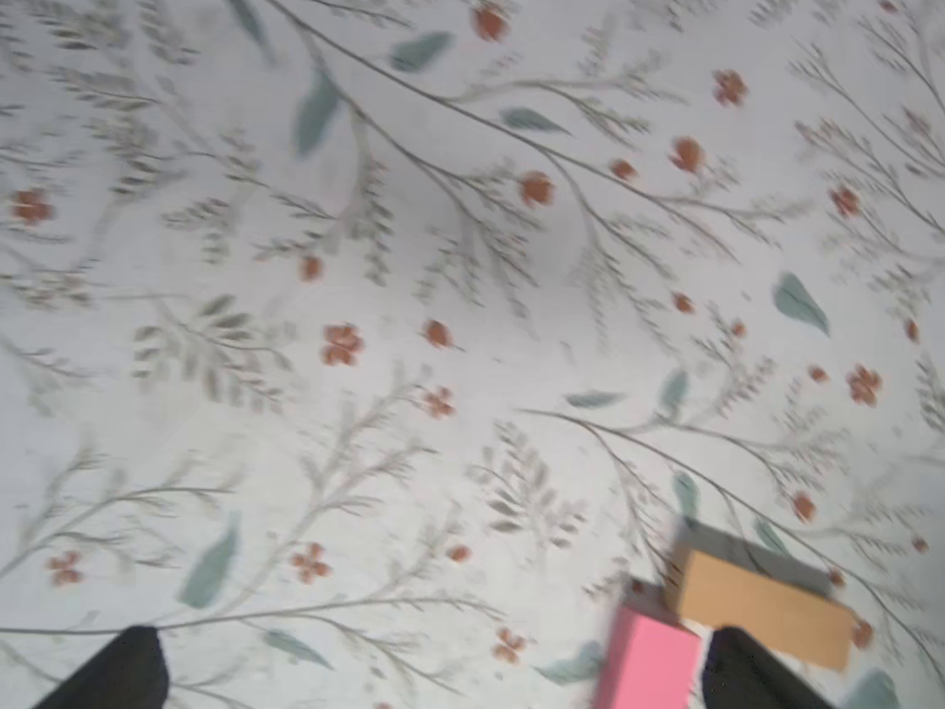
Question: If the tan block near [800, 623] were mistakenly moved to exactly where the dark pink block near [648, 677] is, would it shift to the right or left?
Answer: Left.

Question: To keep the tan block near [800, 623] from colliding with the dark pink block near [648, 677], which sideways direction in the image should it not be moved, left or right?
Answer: Left.

